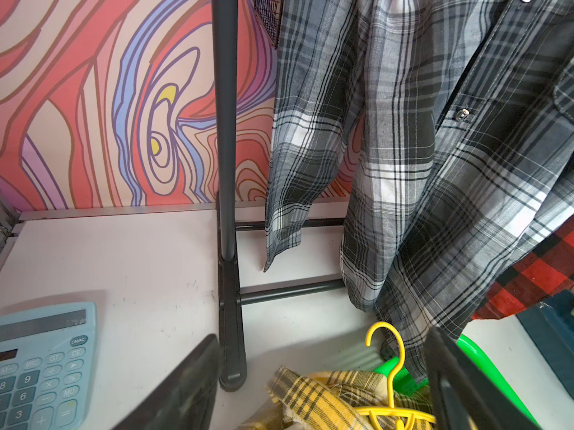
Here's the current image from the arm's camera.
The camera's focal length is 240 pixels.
how far do my fingers have to go to hit the calculator at [32, 360], each way
Report lengths in cm. Number only. Positive means right and up and forward. Answer: -35.6, -20.7, +13.1
